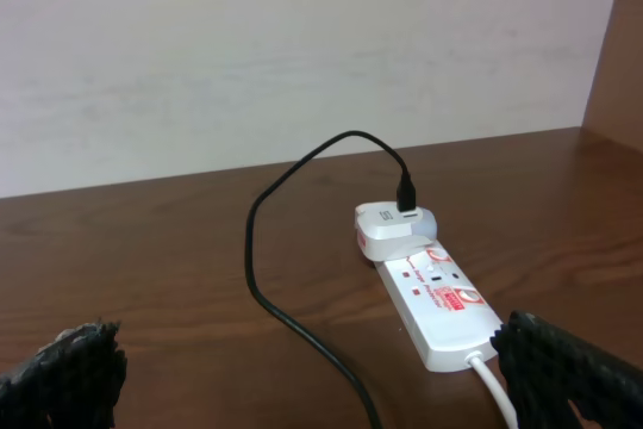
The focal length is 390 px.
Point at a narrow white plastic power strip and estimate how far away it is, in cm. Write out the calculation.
Position in the image: (450, 319)
Opposite edges: (422, 357), (498, 318)
Size in pixels = sqrt((498 - 422)^2 + (357 - 318)^2) = 85 px
Real size: about 6.5 cm
Depth = focal length * real size / size in pixels = 390 * 6.5 / 85 = 29.8 cm
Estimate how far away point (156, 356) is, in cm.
30.9
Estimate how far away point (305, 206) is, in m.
0.499
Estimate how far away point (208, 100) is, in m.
0.560
